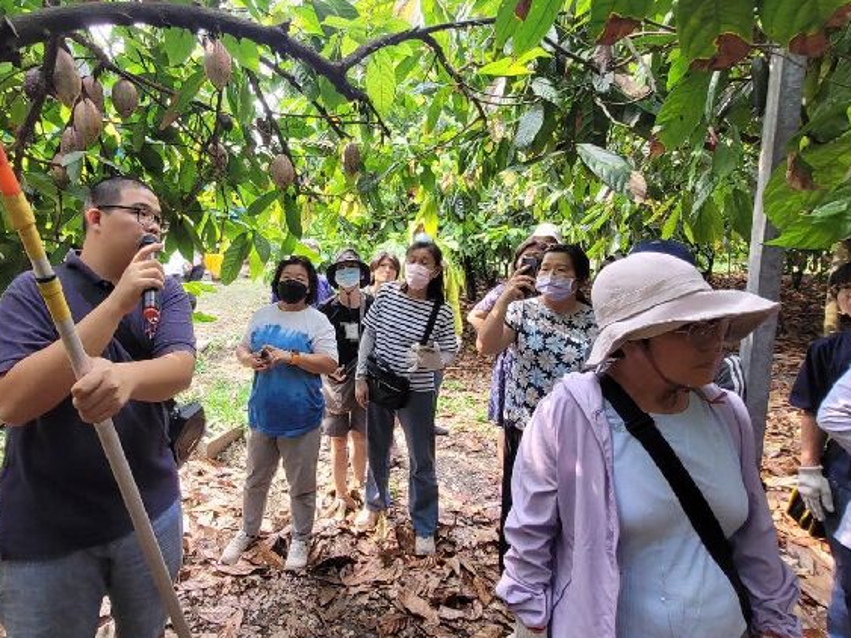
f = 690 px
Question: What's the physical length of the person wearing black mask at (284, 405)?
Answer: Roughly 1.32 m at its longest.

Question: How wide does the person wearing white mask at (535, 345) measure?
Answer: About 0.39 m.

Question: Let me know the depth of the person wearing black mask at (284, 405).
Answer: It's 2.90 m away.

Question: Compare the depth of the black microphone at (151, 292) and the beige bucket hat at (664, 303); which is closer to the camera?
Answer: The beige bucket hat sits closer.

